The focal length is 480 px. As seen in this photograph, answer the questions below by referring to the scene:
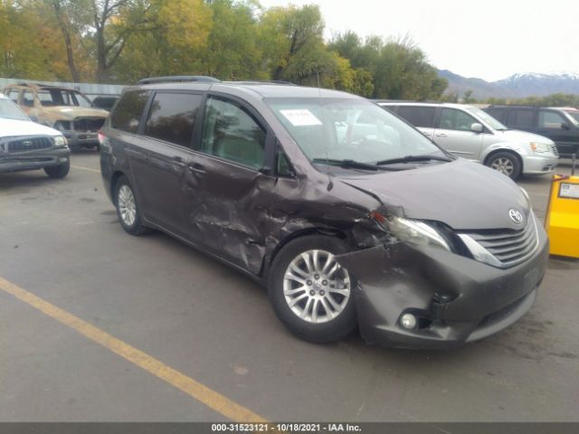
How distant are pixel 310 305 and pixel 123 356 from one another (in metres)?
1.34

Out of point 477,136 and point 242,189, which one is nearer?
point 242,189

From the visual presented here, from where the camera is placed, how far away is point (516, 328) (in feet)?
12.3

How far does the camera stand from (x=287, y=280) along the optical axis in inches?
141

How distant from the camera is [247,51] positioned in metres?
36.6

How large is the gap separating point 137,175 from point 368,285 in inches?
130

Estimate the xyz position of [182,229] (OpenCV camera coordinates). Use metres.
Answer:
(-1.06, 0.12, 4.79)

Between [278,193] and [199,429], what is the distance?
1733 mm

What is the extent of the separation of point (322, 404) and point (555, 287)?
2919 mm

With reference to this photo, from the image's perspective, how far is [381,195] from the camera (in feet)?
10.5

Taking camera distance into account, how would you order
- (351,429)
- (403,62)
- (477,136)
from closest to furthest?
1. (351,429)
2. (477,136)
3. (403,62)

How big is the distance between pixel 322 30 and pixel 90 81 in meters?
20.0

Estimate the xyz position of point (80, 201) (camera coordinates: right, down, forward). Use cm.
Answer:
(-341, -26, 786)

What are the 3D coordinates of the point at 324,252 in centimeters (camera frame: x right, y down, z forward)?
(24, 25, 336)

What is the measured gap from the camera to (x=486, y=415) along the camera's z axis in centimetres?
277

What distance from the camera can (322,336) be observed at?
11.1ft

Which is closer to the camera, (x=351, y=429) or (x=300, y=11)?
(x=351, y=429)

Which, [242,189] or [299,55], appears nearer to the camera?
[242,189]

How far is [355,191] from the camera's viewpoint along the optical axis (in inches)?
129

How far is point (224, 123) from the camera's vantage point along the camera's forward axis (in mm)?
4352

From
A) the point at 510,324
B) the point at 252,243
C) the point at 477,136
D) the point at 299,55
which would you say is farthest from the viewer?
the point at 299,55

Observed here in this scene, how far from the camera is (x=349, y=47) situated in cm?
5025

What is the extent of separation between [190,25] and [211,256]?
85.2 ft
